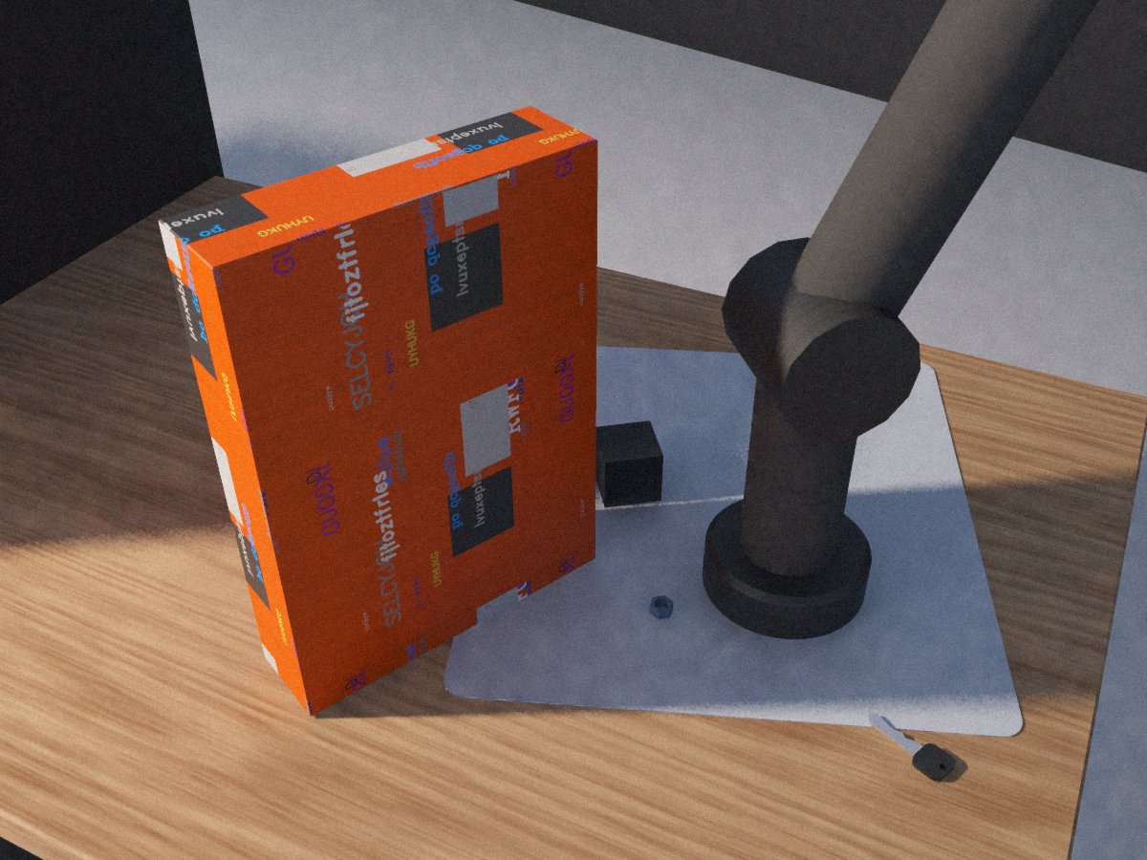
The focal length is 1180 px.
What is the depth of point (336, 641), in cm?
63.6
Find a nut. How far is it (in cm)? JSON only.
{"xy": [660, 603], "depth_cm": 71.7}
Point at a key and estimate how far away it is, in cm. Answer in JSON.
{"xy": [922, 755], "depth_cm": 62.7}
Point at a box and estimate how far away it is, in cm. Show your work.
Location: (400, 389)
Edge pixels: (217, 461), (595, 368)
Size in the image = √((595 - 217)² + (461 - 368)²) = 389 px
True size ≈ 20.9 cm
Depth = focal length · true size / size in the image = 1180 · 20.9 / 389 = 63.4 cm
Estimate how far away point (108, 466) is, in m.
0.83
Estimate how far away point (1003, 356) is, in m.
2.57
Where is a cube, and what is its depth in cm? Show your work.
Location: (628, 463)
Edge pixels: (624, 423), (633, 504)
Size in the image = √((633 - 624)² + (504 - 423)²) = 81 px
True size ≈ 5.4 cm
Depth = focal length · true size / size in the image = 1180 · 5.4 / 81 = 78.7 cm
